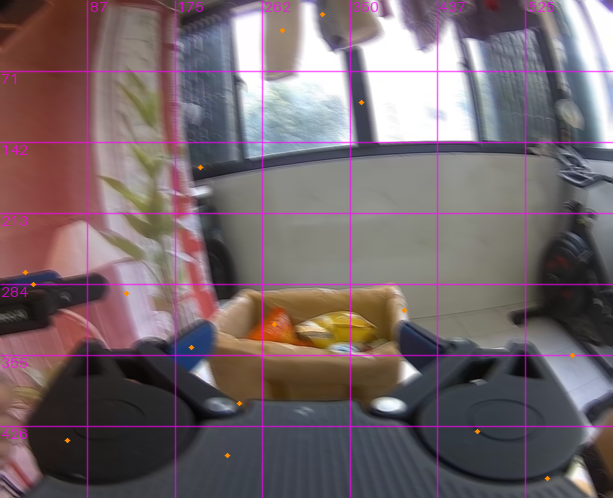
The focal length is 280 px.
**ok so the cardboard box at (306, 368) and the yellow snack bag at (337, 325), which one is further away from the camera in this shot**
The yellow snack bag lies farther out.

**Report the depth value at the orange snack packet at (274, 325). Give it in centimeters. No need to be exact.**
It's about 49 cm away.

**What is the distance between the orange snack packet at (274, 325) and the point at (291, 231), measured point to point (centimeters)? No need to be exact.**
113 cm

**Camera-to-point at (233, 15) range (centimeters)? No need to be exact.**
Depth: 136 cm.

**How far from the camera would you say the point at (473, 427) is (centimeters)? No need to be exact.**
Looks like 4 cm.

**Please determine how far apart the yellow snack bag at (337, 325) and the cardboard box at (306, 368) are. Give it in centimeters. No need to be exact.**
I get 12 cm.

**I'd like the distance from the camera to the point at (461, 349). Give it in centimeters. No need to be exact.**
I'd estimate 8 cm.

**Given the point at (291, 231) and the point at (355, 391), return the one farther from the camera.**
The point at (291, 231) is farther.

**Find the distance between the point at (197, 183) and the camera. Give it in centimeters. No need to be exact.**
Approximately 155 cm.

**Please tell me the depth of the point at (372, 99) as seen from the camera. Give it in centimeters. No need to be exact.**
It's about 147 cm away.

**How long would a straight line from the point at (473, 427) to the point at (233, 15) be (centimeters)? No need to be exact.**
215 cm or so.

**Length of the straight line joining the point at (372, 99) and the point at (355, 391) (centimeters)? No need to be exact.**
roughly 160 cm

